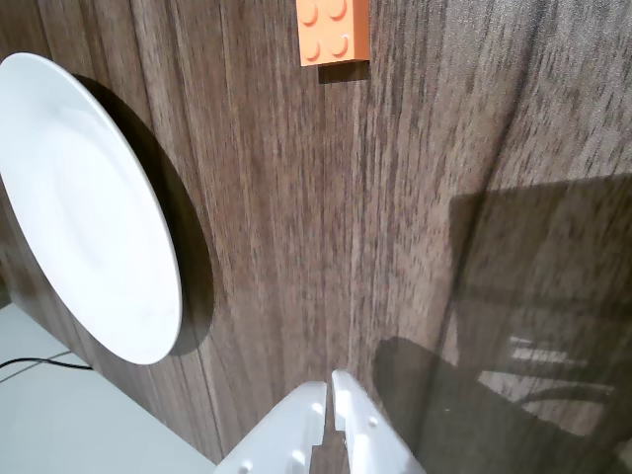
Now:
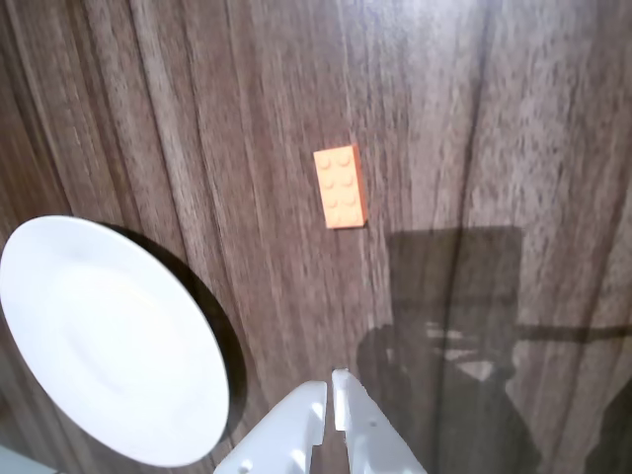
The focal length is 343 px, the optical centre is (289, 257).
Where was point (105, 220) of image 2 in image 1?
[78, 71]
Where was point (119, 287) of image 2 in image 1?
[92, 158]
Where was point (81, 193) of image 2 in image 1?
[57, 36]
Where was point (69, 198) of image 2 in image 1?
[49, 42]
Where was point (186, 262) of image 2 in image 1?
[151, 129]
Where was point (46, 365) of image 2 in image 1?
[37, 237]
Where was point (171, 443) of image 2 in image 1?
[137, 339]
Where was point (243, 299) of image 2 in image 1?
[209, 187]
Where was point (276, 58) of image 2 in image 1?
out of view
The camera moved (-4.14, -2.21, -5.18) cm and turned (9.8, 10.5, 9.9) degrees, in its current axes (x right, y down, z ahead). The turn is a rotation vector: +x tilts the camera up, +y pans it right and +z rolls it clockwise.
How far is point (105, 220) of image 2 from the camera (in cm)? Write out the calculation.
Match in image 1: (78, 71)
Lens distortion: small
Corrected for the turn = (78, 71) rotated by (-9.8, -10.5, -9.9) degrees = (-28, 166)
Shift in x = -28 − 105 = -133 px
Pixels from centre = -28 − 289 = -317 px
Depth = (focal length × move right − pixels from centre × move ahead) / shift = (343 × (-4.14) − (-317) × (-5.18)) / (-133) = (-1420.02 − 1642.06) / (-133) = -3062.08 / (-133) = 23.0 cm
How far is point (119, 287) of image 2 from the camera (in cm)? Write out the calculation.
Match in image 1: (92, 158)
Lens distortion: small
Corrected for the turn = (92, 158) rotated by (-9.8, -10.5, -9.9) degrees = (-6, 254)
Shift in x = -6 − 119 = -125 px
Pixels from centre = -6 − 289 = -295 px
Depth = (focal length × move right − pixels from centre × move ahead) / shift = (343 × (-4.14) − (-295) × (-5.18)) / (-125) = (-1420.02 − 1528.1) / (-125) = -2948.12 / (-125) = 23.6 cm
